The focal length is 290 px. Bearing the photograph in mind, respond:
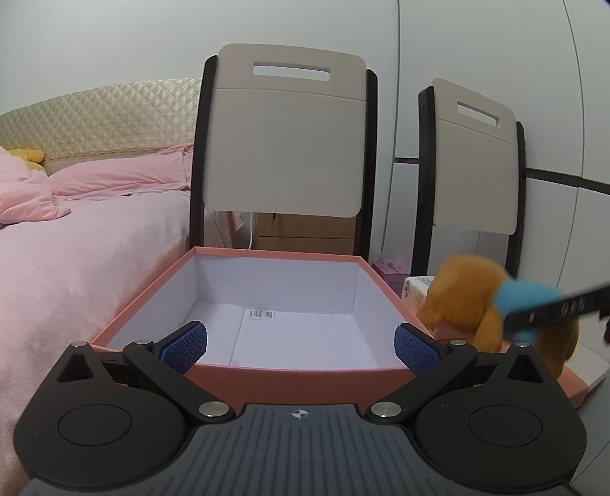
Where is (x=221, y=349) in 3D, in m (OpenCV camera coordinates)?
(-0.115, 0.140, 0.376)

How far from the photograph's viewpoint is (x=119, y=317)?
0.220 m

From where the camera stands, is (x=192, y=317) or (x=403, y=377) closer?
(x=403, y=377)

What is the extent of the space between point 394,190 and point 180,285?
4.043 ft

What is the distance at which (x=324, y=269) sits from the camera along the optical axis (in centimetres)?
49.7

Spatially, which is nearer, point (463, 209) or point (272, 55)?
point (272, 55)

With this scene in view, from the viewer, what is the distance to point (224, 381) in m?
0.173

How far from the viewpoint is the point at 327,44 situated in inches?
45.99

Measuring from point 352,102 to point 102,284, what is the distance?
487mm

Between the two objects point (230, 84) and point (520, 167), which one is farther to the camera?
point (520, 167)

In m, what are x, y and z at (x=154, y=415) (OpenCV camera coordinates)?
(-0.034, 0.037, 0.051)

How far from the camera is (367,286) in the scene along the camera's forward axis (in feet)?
1.457

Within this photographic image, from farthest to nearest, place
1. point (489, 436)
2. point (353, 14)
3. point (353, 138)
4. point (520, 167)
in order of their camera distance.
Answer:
1. point (353, 14)
2. point (520, 167)
3. point (353, 138)
4. point (489, 436)

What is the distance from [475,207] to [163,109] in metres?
1.209

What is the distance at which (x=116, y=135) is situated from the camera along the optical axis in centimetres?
101.2

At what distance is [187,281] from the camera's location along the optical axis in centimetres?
43.9

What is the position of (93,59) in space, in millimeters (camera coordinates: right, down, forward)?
(-1065, -970, 948)

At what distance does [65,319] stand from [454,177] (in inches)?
25.50

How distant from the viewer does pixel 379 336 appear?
0.380 m

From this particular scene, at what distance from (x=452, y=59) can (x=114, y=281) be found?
1210 mm

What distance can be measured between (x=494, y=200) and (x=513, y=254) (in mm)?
159

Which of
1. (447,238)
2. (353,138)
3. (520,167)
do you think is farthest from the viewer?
(447,238)

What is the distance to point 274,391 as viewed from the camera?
17.6 cm
